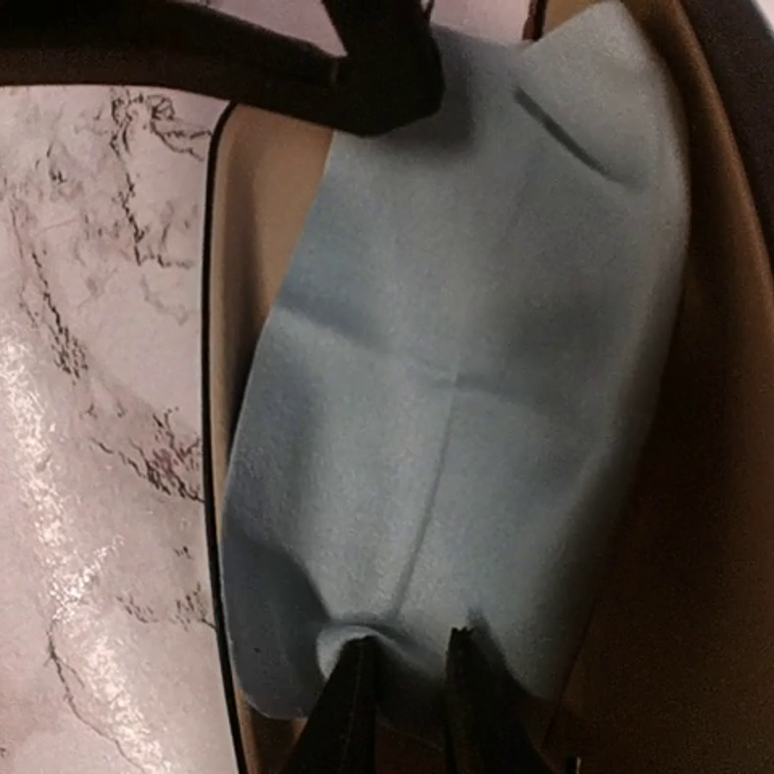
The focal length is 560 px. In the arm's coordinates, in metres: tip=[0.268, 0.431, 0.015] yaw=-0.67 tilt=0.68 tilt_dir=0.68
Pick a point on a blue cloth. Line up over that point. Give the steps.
Blue cloth: at (450, 420)
Where the gripper would land: (410, 663)
Error right in the picture ≈ 0.008 m
Error up in the picture ≈ 0.046 m
Picture right, in the arm's axes = (cos(yaw), sin(yaw)) = (cos(-0.67), sin(-0.67)) = (0.784, -0.621)
Picture up, in the arm's axes = (-sin(yaw), cos(yaw)) = (0.621, 0.784)
Move = error right × picture right + error up × picture up = 0.008 × (0.784, -0.621) + 0.046 × (0.621, 0.784) = (0.035, 0.031) m
New position = tip + move = (0.268, 0.431) + (0.035, 0.031) = (0.303, 0.462) m
Length of the move = √(0.035² + 0.031²) = 0.047 m
Lined up to begin with (within 0.02 m)? 0.047 ≥ 0.02, so no
